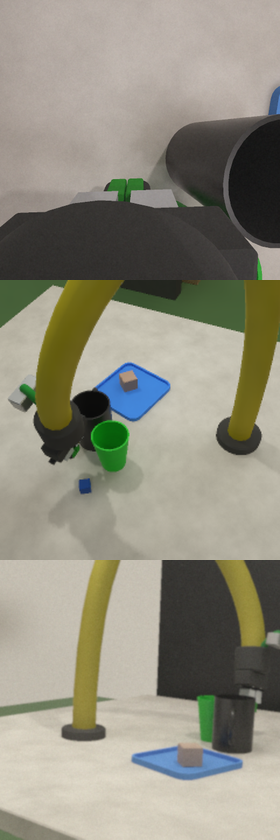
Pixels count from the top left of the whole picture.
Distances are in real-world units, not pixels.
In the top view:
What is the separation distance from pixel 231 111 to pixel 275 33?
10.2 cm

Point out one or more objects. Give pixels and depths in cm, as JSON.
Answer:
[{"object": "mug", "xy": [260, 173], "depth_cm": 16.9}]

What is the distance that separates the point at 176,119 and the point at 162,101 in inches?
0.93

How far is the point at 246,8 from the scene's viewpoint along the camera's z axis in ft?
0.69

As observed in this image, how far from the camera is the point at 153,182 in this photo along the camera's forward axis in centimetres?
20.0

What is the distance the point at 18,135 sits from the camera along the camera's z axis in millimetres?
176

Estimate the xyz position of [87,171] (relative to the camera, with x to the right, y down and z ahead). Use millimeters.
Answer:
(-51, 31, 188)

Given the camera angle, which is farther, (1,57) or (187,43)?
(187,43)

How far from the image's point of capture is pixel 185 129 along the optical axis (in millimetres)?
186

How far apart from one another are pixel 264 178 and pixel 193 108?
9.1 cm

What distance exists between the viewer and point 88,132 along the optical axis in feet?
0.61

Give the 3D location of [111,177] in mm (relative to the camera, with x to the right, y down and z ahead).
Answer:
(-28, 37, 192)

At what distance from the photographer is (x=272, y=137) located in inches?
5.77

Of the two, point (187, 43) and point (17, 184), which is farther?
point (187, 43)

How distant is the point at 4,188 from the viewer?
17.6 centimetres

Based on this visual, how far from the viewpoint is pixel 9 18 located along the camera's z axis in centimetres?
17.1

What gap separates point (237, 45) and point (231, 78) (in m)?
0.04
